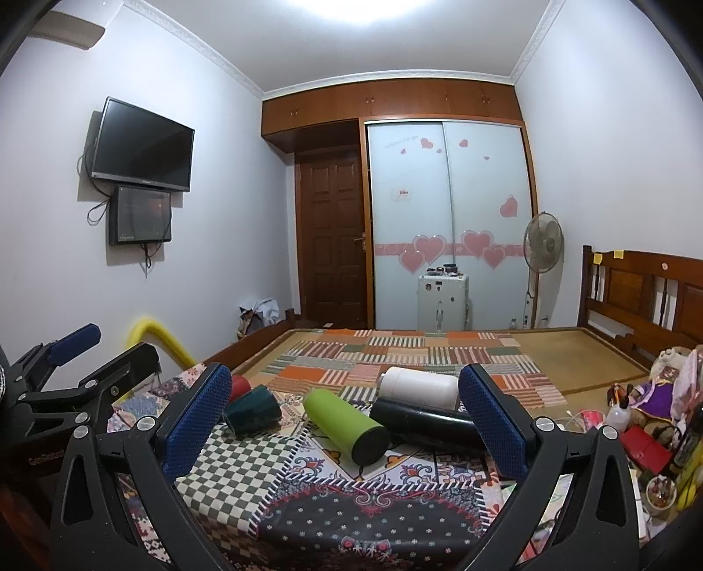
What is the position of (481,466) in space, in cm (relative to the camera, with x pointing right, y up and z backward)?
(19.1, -24.1, -28.4)

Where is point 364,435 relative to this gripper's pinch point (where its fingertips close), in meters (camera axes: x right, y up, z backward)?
(0.025, -0.148, -0.185)

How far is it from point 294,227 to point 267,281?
31.41 inches

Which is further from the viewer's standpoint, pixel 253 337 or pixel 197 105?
pixel 197 105

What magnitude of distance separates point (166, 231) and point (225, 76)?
4.921ft

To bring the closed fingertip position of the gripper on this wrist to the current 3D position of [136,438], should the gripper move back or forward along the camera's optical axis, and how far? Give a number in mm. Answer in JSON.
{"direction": "back", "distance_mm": 74}

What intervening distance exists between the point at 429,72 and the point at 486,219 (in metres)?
1.495

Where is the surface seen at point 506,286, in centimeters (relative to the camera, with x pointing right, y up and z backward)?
(140.6, 5.1, -205.3)

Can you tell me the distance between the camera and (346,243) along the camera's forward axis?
9.690ft

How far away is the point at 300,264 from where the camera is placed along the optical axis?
3.121 metres

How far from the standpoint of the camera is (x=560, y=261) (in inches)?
61.02

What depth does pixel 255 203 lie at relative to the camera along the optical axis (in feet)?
7.704

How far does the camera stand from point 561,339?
1126 millimetres

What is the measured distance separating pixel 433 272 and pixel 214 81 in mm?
2323

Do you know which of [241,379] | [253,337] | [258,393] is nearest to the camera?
[258,393]

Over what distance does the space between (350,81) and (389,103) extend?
440 millimetres

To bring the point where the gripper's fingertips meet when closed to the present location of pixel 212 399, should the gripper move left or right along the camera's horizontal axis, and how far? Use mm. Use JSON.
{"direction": "left", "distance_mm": 52}

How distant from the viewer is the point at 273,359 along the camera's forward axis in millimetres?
1203

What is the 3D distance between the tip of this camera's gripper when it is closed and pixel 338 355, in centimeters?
113.5

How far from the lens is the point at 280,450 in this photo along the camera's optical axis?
35.9cm

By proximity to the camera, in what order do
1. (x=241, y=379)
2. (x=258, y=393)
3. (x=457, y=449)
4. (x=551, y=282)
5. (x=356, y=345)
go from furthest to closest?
(x=551, y=282) → (x=356, y=345) → (x=241, y=379) → (x=258, y=393) → (x=457, y=449)

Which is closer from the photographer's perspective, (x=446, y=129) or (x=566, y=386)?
(x=566, y=386)

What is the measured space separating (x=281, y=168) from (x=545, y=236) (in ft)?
8.849

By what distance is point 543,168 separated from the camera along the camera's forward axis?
160.8 cm

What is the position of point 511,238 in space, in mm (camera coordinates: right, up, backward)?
(1430, 457, -1983)

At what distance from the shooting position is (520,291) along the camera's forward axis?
2.022 m

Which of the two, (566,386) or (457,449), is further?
(566,386)
